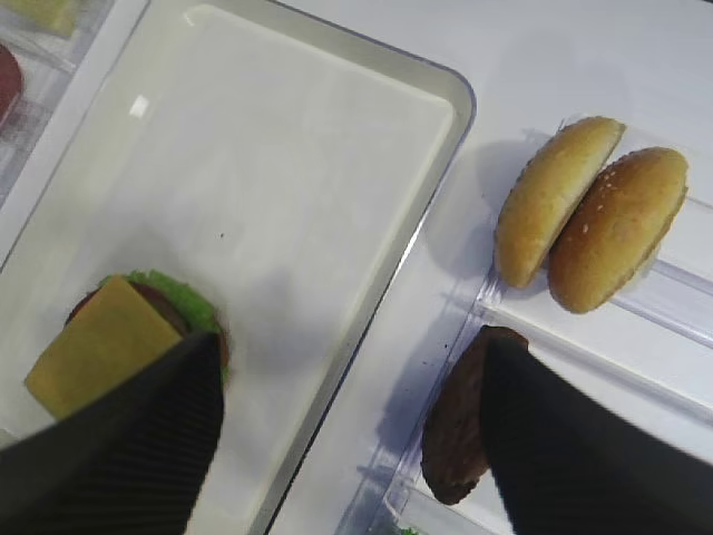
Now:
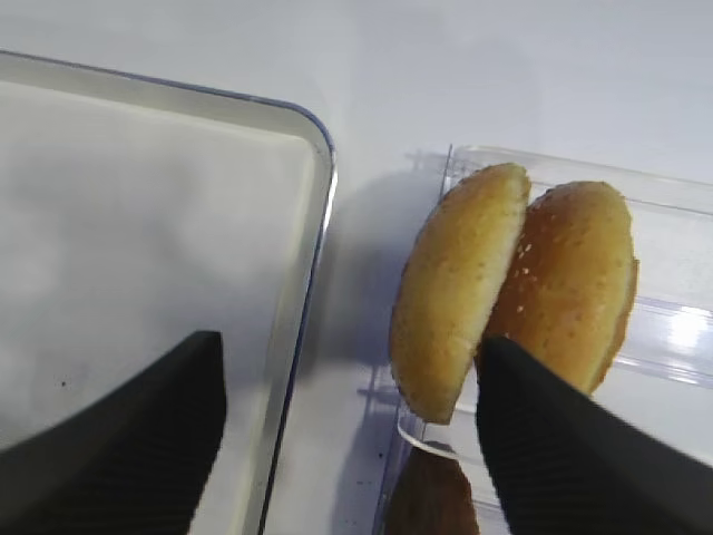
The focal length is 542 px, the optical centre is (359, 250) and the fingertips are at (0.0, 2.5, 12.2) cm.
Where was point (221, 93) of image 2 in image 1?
[404, 52]
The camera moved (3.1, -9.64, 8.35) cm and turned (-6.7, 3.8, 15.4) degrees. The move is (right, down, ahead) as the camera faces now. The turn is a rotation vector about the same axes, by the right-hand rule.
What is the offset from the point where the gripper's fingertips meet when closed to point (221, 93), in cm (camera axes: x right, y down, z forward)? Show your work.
In image 1: (404, 52)
Lens distortion: small
With the camera's turn undone = (404, 52) rotated by (6.7, -3.8, -15.4) degrees = (304, -23)
Shift in y = -23 - 93 = -116 px
Pixels from centre = -23 - 250 = -273 px
Depth = (focal length * move down - pixels from centre * move ahead) / shift = (542 * (-9.64) - (-273) * 8.35) / (-116) = (-5224.88 - (-2279.55)) / (-116) = -2945.33 / (-116) = 25.4 cm
Right of the camera = (x - centre x) * depth / focal length = (221 - 359) * 25.4 / 542 = -6.5 cm
Down from the camera = (y - centre y) * depth / focal length = (93 - 250) * 25.4 / 542 = -7.4 cm
From the fingertips = (right, down, depth) - fingertips = (-6.5, -7.4, 25.4) - (0.0, 2.5, 12.2) = (-6.5, -9.9, 13.2) cm
Would the fingertips close on that exact spot? no
